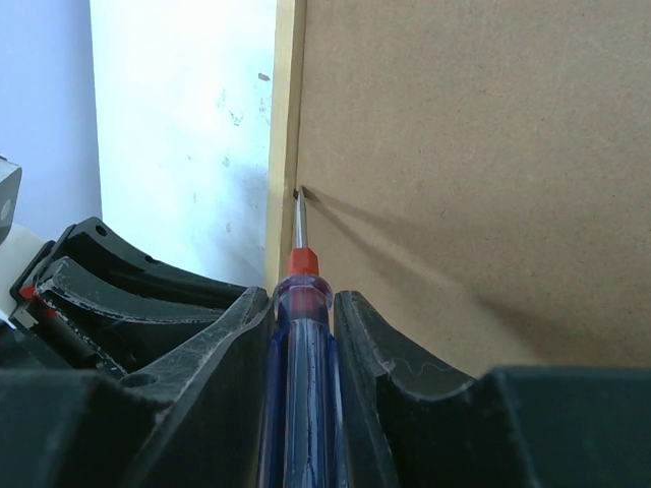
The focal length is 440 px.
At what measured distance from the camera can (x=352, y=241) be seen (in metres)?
0.207

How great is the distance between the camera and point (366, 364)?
85 mm

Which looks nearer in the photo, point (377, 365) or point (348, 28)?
point (377, 365)

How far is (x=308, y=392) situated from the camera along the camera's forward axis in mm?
106

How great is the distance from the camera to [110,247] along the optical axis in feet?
0.786

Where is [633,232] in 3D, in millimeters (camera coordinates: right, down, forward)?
(82, -3, 118)

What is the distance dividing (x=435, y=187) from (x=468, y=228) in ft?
0.065

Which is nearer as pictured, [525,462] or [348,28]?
[525,462]

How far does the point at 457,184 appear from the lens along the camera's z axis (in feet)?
0.519

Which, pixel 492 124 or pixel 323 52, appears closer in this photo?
pixel 492 124

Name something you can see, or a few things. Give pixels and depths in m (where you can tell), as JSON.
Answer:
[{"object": "clear blue handle", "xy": [301, 337]}, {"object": "rail", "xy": [286, 122], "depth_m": 0.223}, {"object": "panel", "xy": [535, 153], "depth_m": 0.135}]

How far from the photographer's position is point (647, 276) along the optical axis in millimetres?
118

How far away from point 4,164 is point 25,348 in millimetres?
87

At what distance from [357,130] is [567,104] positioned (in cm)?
8.6

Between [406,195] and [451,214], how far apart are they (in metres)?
0.022

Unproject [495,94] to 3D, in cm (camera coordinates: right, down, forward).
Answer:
(5.4, -4.8, 14.2)

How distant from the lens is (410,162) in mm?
173

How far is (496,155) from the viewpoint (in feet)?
0.474
